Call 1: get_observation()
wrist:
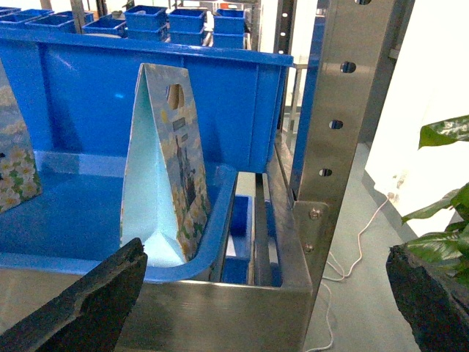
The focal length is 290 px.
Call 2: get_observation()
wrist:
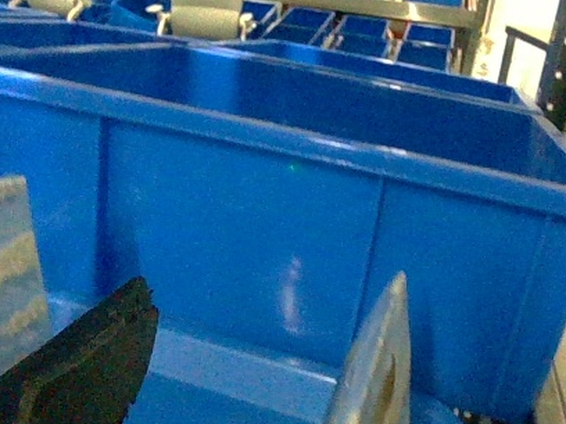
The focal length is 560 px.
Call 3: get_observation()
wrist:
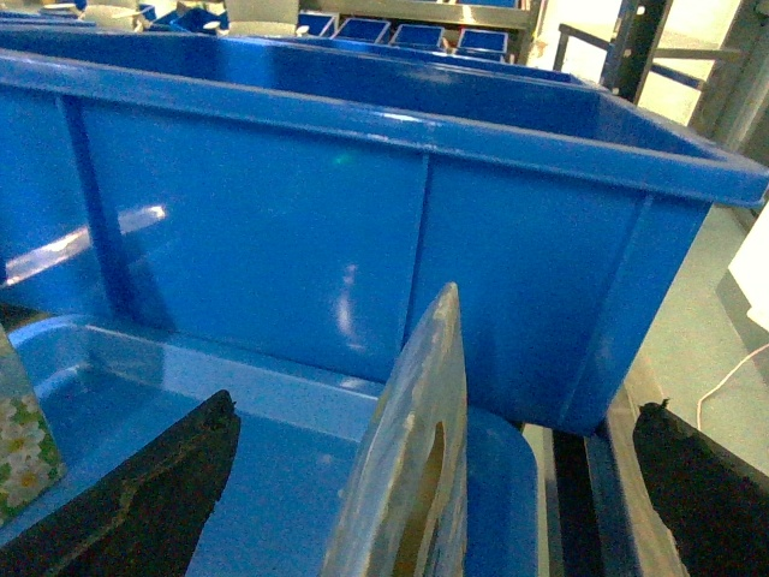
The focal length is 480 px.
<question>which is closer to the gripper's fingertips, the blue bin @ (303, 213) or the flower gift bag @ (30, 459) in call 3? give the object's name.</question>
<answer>blue bin</answer>
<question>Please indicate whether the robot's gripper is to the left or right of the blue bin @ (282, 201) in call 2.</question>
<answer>right</answer>
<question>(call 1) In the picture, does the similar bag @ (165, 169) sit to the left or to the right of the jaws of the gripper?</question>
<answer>left</answer>
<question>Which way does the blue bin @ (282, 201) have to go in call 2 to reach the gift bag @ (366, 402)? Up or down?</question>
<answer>down</answer>
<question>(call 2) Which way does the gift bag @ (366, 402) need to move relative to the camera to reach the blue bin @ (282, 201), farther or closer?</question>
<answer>farther</answer>
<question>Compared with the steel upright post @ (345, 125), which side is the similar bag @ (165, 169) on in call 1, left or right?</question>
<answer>left</answer>
